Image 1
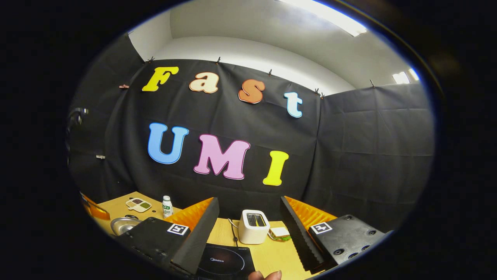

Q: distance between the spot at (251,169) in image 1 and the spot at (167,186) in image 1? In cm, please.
Approximately 68.3 cm.

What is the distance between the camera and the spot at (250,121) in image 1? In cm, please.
Depth: 95.6 cm.

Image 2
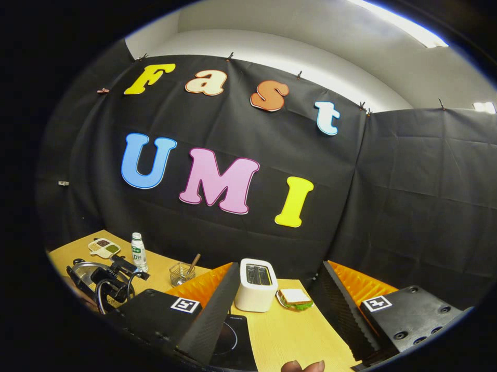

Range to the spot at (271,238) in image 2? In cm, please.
The camera is 87.7 cm from the spot at (271,238) in image 2.

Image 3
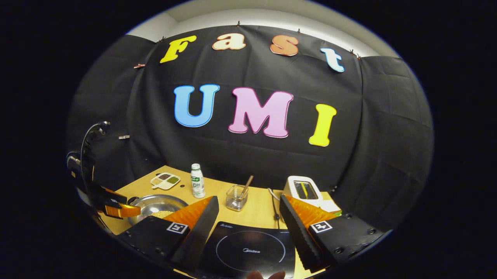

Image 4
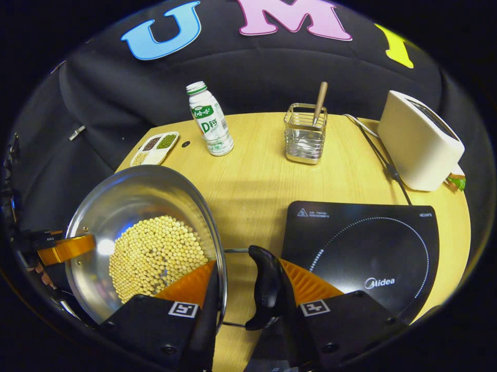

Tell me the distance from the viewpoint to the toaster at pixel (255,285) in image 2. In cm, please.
42.8 cm.

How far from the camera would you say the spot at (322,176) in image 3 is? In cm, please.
Roughly 79.1 cm.

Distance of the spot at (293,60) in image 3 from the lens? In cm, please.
Somewhere near 64.7 cm.

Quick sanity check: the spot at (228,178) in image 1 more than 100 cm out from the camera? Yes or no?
no

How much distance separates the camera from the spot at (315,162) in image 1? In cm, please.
It's 103.1 cm away.

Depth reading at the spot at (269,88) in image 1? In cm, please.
Around 105.3 cm.

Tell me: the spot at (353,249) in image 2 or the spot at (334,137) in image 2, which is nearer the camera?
The spot at (353,249) in image 2 is nearer.

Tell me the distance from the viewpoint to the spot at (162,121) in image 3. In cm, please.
I'd estimate 72.5 cm.

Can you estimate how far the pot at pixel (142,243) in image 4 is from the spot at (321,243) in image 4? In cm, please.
About 24.0 cm.

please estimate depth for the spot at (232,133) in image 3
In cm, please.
77.5 cm from the camera.

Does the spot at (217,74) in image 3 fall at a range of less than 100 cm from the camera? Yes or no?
yes

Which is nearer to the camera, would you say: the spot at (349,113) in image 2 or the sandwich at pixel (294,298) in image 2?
The nearer one is the sandwich at pixel (294,298) in image 2.

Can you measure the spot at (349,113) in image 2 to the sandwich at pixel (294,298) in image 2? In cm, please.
I'd say 135.8 cm.

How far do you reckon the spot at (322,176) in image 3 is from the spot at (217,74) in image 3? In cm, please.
Just about 111.8 cm.

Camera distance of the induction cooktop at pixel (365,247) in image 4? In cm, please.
The depth is 16.2 cm.

